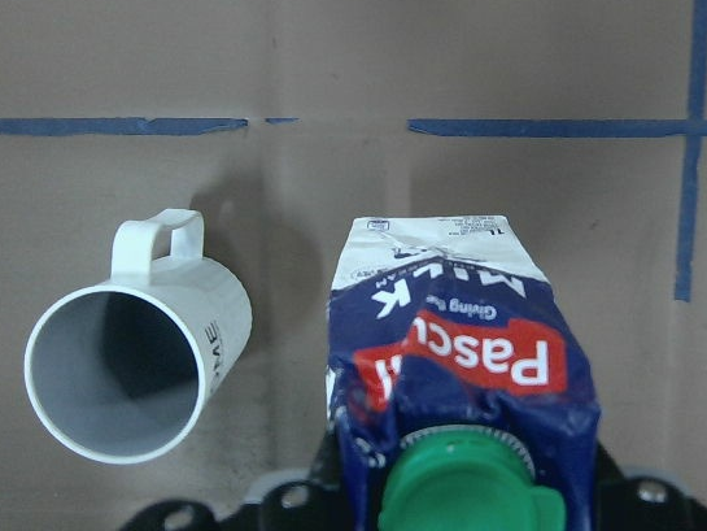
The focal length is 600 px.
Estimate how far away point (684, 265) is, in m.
0.362
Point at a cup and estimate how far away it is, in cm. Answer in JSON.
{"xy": [127, 356], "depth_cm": 34.1}
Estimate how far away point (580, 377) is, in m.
0.137
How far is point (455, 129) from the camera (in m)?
0.348
